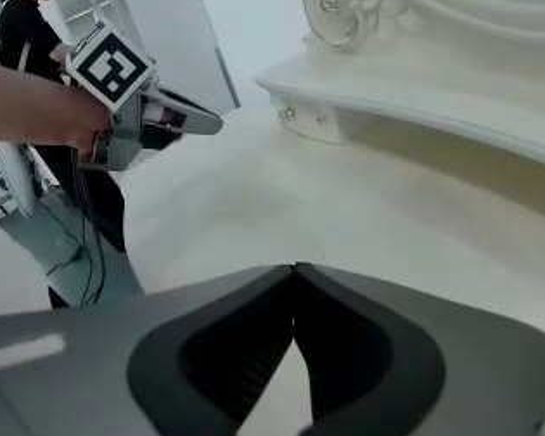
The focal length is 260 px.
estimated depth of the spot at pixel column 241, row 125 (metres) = 0.514
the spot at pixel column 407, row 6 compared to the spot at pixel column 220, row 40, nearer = spot at pixel column 407, row 6
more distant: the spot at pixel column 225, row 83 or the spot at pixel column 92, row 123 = spot at pixel column 225, row 83
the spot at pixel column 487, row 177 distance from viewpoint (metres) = 0.249
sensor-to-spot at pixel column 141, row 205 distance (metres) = 0.430
